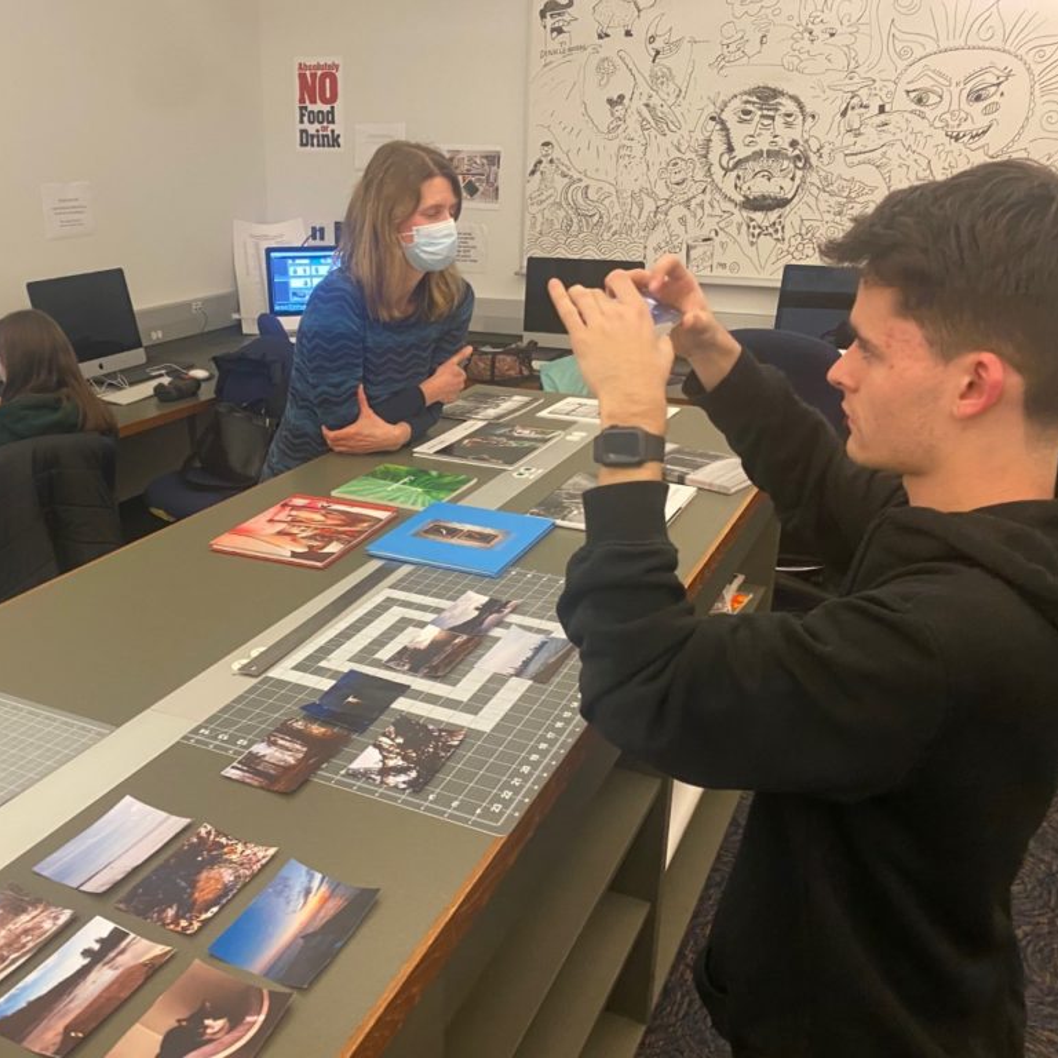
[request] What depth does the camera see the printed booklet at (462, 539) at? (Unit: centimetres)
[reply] 195.7 centimetres
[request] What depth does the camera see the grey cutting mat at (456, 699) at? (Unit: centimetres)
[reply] 158.2 centimetres
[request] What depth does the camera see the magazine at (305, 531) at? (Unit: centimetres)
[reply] 201.9 centimetres
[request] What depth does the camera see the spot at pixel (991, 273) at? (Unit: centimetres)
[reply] 122.4 centimetres
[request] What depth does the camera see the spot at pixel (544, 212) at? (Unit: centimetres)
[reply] 426.0 centimetres
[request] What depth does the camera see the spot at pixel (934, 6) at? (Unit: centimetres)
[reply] 355.9 centimetres
